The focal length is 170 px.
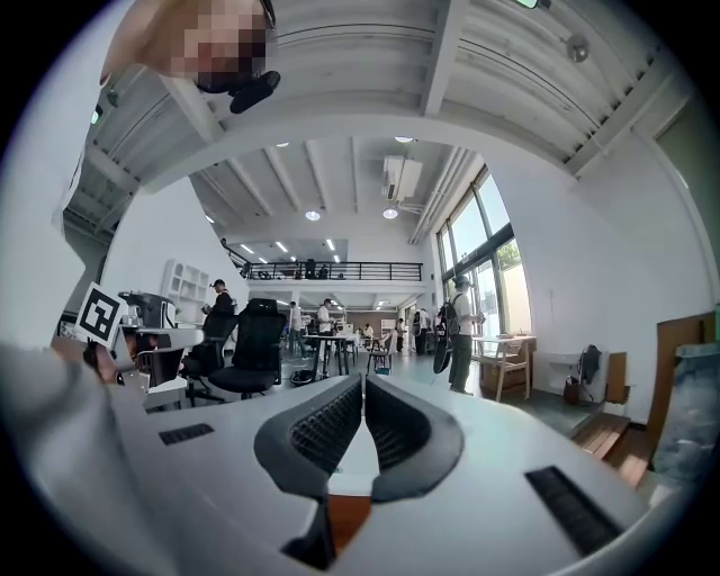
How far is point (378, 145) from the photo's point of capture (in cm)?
465.1

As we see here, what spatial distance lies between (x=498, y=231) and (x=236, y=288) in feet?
24.895

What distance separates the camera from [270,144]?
4.186 ft

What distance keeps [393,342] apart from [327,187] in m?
6.753

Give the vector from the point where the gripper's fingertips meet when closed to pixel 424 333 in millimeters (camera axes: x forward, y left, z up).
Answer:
(5989, -2353, -1721)

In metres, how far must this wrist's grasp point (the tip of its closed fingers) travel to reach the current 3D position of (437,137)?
1.960

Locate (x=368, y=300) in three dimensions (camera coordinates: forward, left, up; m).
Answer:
(8.081, -0.276, -0.681)

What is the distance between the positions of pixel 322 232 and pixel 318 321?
5.048 metres

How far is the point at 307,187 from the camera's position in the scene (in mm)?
6740

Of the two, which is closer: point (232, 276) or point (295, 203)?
point (232, 276)

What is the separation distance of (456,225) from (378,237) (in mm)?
3717

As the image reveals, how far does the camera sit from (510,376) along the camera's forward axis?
1844 mm

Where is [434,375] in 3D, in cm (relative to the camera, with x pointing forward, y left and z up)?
(320.9, -152.9, -187.8)

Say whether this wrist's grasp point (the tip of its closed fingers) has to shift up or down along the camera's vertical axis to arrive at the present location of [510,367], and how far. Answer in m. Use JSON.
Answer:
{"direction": "down", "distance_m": 0.944}

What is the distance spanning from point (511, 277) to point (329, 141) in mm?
6698

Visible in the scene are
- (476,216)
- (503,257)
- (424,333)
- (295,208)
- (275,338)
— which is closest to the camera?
(275,338)

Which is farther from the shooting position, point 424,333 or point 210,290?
point 424,333

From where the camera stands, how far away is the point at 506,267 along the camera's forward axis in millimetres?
3158

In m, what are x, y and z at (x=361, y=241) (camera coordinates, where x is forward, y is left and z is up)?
(8.100, 0.049, 2.216)

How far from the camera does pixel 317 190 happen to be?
6.921 m

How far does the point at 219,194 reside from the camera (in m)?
6.072

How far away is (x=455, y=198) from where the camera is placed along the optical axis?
4898mm

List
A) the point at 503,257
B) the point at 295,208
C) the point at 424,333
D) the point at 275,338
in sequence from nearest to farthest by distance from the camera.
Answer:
the point at 275,338 < the point at 503,257 < the point at 424,333 < the point at 295,208

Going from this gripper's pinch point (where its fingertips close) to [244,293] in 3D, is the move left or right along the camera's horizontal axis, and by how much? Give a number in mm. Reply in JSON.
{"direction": "left", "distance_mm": 4132}

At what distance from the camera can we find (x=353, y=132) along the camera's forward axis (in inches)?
48.80

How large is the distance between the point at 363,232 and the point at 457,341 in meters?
7.075

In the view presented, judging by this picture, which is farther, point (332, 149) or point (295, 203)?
point (295, 203)
